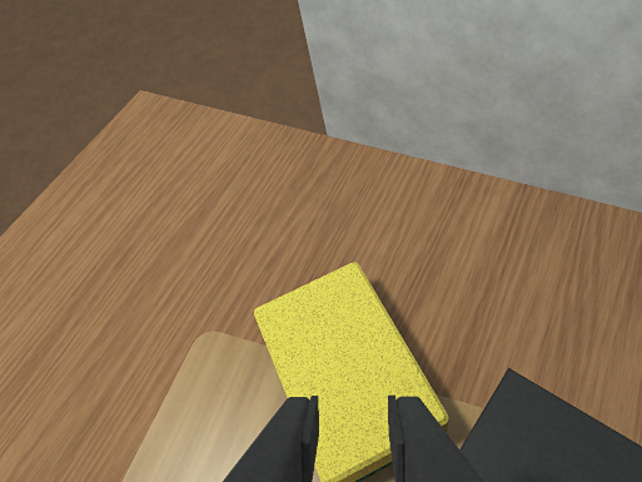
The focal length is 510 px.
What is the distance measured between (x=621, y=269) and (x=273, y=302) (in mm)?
205

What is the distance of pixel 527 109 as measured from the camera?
2.120ft

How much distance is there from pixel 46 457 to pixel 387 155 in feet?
0.943

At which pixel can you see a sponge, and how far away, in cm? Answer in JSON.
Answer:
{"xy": [344, 368], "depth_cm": 26.1}

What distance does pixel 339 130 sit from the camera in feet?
2.806

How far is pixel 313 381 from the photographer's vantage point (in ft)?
0.853

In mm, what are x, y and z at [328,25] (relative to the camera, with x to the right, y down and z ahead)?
(11, -293, 688)

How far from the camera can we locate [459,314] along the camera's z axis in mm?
296

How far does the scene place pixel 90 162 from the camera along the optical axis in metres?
0.427

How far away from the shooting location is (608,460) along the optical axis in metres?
0.178

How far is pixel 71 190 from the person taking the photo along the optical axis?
0.411 m

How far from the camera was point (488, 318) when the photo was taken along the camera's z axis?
292 mm

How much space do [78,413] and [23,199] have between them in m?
1.356

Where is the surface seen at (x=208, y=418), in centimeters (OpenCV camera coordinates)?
(-6.3, 9.9, 28.7)
